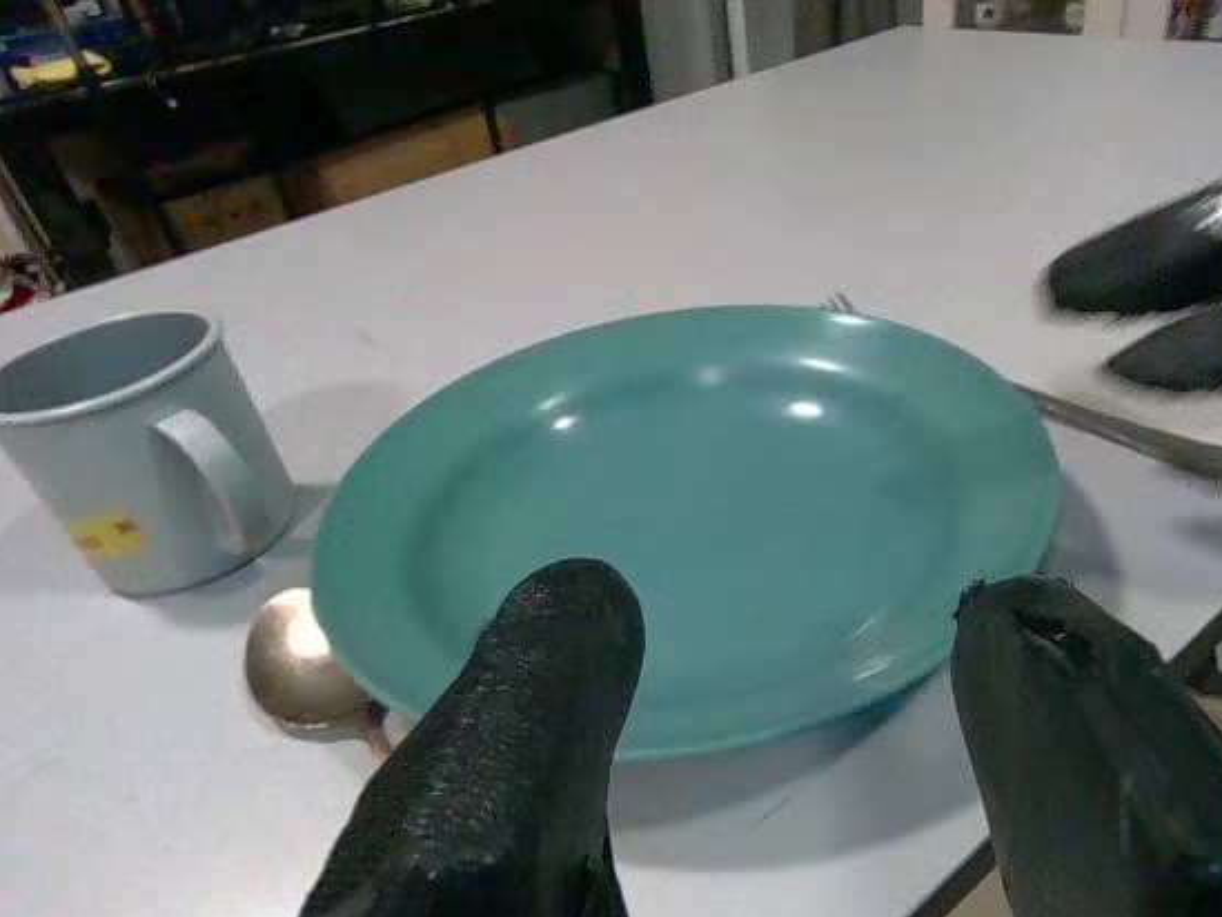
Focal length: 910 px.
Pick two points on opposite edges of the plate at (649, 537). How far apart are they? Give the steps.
True span ~ 22.0 cm
Opposite edges: (314, 585), (1058, 479)
Span in the image = sqrt((1058 - 314)**2 + (585 - 479)**2) = 752 px
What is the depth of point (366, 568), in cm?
27.9
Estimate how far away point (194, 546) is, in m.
0.311
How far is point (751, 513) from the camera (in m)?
0.302
